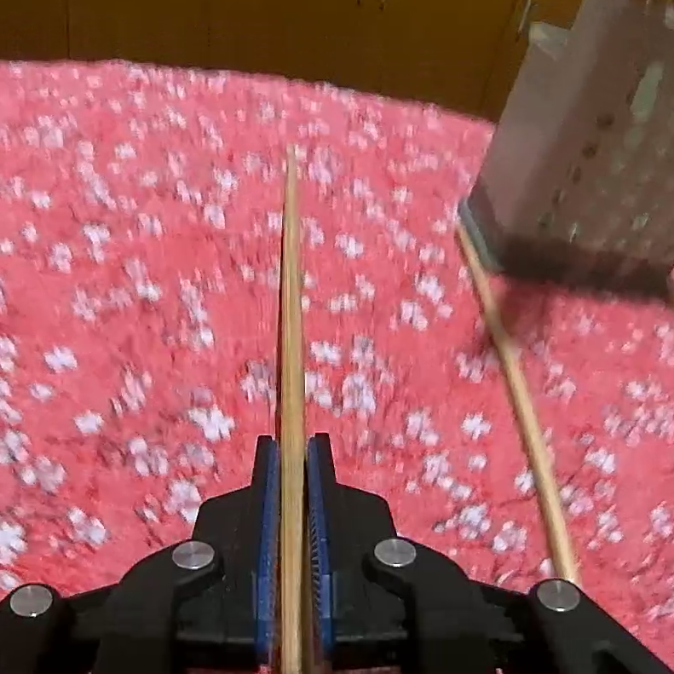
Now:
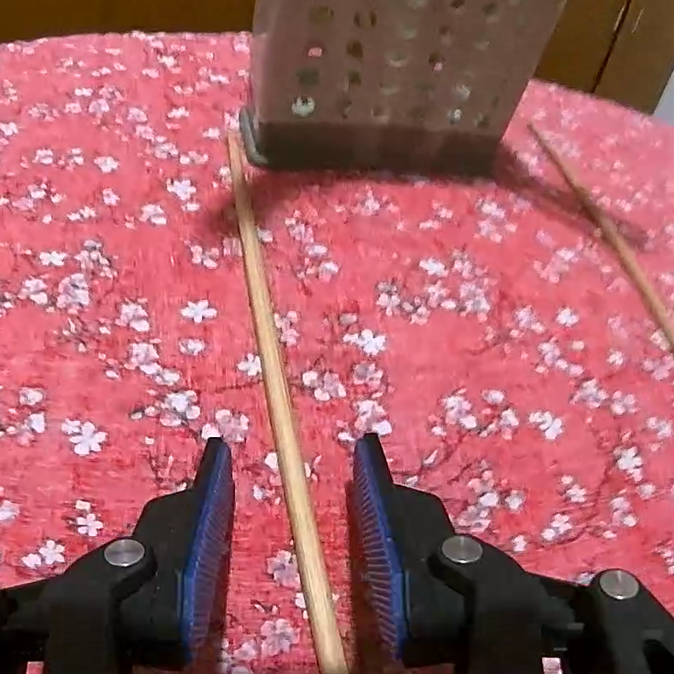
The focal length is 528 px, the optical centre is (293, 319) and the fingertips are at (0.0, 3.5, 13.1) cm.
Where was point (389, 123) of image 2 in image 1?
[605, 247]
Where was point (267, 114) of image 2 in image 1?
[515, 226]
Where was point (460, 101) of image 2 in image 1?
[659, 234]
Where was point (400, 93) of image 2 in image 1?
[621, 223]
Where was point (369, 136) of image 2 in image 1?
[587, 257]
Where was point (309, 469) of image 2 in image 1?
[575, 573]
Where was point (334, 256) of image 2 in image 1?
[570, 375]
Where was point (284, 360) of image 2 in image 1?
[549, 477]
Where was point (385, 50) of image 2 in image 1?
[624, 186]
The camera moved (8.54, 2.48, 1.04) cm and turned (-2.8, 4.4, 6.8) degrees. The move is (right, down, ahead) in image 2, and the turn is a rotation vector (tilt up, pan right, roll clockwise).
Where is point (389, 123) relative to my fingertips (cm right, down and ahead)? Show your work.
Same point in image 1: (605, 247)
Lens distortion: too large to triangulate
Estimated depth ≈ 22.2 cm
Right of the camera ≈ 4.3 cm
Down from the camera ≈ -8.7 cm
Offset = (right, down, depth) - fingertips = (4.3, -8.7, 22.2) - (0.0, 3.5, 13.1) = (4.3, -12.2, 9.1) cm
Between the fingers? no
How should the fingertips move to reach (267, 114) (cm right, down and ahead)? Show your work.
Same point in image 1: (515, 226)
Lens distortion: too large to triangulate
Estimated depth ≈ 21.0 cm
Right of the camera ≈ -1.1 cm
Down from the camera ≈ -8.6 cm
Offset = (right, down, depth) - fingertips = (-1.1, -8.6, 21.0) - (0.0, 3.5, 13.1) = (-1.1, -12.1, 7.9) cm
Between the fingers? no
